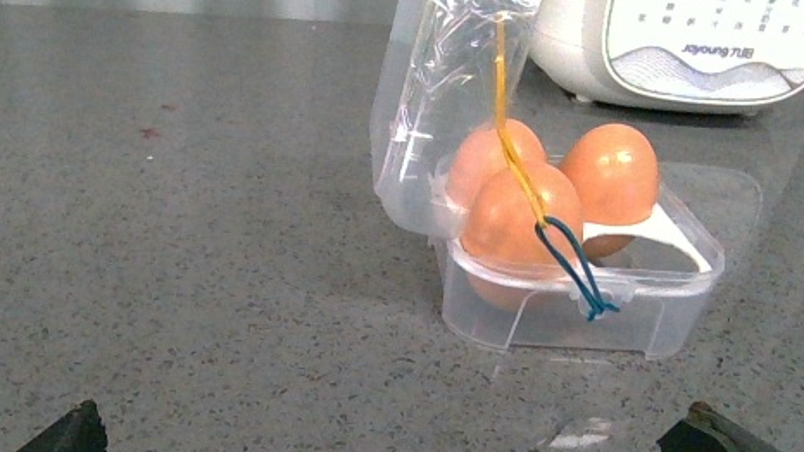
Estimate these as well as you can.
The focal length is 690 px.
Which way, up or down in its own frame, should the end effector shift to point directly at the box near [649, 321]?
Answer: down
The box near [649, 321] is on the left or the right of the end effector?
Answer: right
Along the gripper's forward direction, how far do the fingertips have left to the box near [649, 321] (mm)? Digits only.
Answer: 128
